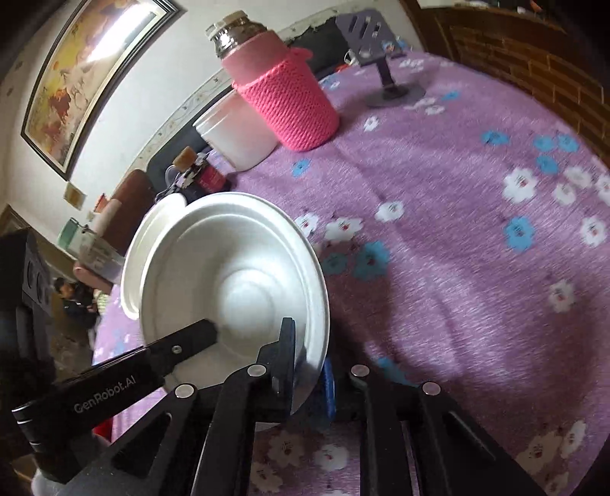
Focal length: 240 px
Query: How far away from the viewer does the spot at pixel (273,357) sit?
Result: About 8.9 cm.
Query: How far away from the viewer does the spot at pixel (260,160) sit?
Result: About 31.6 cm.
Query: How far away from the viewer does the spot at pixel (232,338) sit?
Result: About 15.6 cm.
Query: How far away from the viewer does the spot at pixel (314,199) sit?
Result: About 20.1 cm.
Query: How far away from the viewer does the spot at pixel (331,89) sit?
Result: About 34.5 cm.
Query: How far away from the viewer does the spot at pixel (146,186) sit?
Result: About 151.3 cm.
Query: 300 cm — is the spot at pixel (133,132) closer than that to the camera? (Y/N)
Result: Y.
